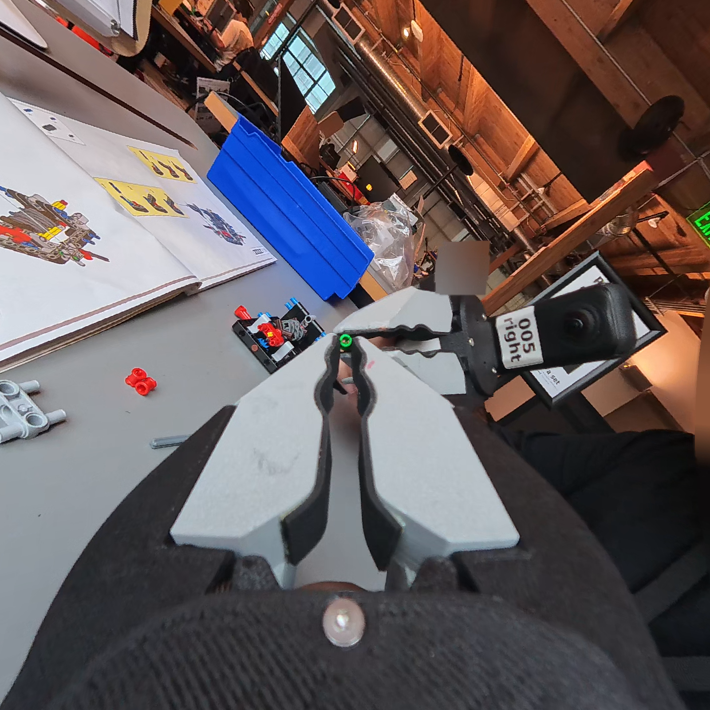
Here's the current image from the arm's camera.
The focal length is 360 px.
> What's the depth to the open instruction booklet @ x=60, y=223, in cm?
It's 21.8 centimeters away.
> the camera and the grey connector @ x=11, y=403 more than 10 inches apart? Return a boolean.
false
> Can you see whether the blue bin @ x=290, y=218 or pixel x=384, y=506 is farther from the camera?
That's the blue bin @ x=290, y=218.
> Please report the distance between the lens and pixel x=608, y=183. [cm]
Looks like 389.6 centimeters.
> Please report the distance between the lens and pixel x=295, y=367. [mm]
Depth: 110 millimeters.
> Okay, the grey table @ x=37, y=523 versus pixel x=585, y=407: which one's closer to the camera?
The grey table @ x=37, y=523 sits closer.
